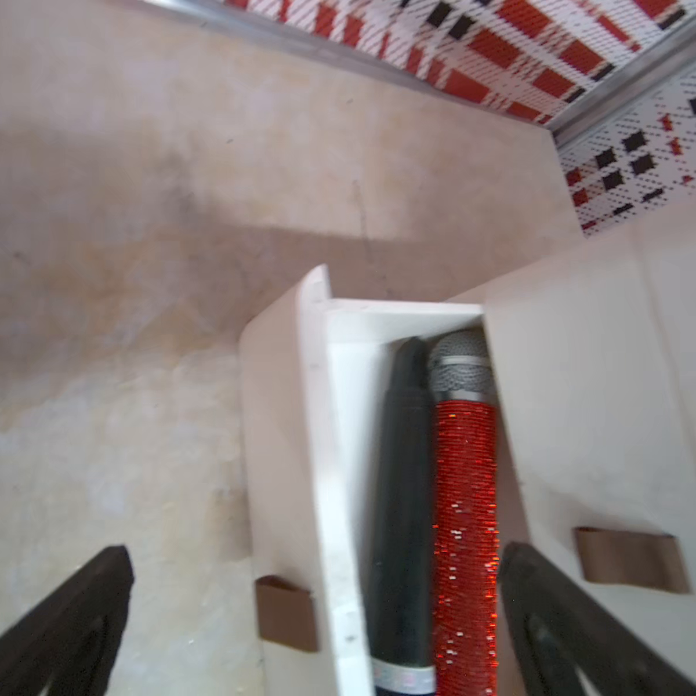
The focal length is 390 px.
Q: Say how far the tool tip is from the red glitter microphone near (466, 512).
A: 16.5 centimetres.
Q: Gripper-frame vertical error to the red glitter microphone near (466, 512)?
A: Down 9.7 centimetres.
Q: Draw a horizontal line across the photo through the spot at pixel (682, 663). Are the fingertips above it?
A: Yes.
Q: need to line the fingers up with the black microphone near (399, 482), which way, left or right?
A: Right.
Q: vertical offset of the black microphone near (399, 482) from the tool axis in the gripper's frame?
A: Down 8.1 centimetres.
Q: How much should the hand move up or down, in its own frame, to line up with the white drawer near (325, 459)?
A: Down 2.1 centimetres.
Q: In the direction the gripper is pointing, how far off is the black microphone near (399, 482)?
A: 10.6 centimetres.
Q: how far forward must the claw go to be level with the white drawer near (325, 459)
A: 5.8 centimetres.
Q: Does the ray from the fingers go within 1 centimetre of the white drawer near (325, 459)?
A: No.
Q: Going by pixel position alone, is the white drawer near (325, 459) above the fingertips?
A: Yes.
